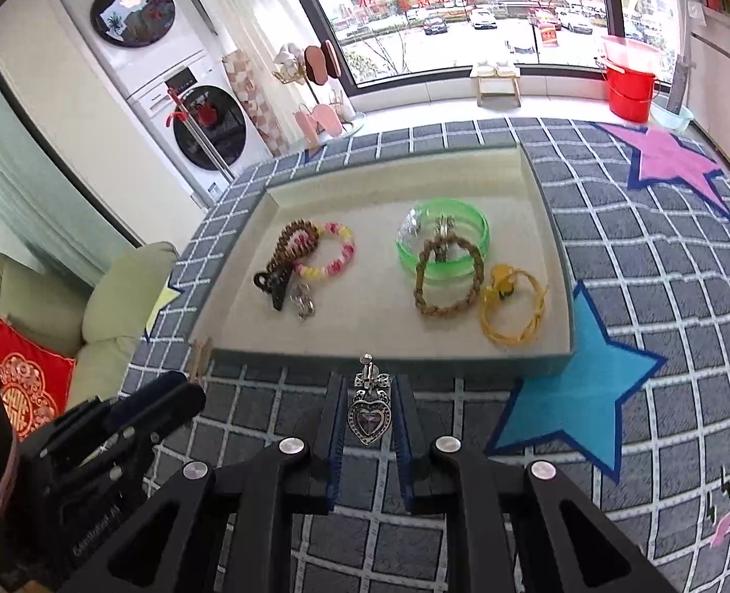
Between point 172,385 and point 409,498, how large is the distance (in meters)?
0.143

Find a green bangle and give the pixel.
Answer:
[457, 258]

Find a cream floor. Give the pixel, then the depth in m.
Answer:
[375, 315], 0.233 m

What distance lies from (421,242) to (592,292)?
14.2 cm

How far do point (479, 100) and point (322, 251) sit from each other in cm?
175.7

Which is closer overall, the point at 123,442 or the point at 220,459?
the point at 123,442

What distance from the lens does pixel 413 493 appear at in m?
0.067

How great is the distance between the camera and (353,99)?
1.790 m

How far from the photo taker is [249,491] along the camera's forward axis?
60 millimetres

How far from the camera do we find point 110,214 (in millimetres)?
723

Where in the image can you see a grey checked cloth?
(657, 341)

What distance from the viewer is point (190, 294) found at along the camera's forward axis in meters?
0.346

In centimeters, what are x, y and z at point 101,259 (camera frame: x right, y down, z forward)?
(-83.8, -12.6, 74.2)

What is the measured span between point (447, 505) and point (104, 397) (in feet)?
2.162

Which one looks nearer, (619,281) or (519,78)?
(619,281)

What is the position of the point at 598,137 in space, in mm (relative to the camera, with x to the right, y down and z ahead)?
(279, -195, 266)

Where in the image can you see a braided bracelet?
(447,305)

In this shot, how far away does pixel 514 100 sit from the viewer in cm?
138.9

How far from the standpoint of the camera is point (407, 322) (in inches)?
8.66

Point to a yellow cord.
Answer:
(514, 309)

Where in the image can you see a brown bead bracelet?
(292, 242)

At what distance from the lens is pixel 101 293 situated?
62.1 cm

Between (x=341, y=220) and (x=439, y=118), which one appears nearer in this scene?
(x=341, y=220)
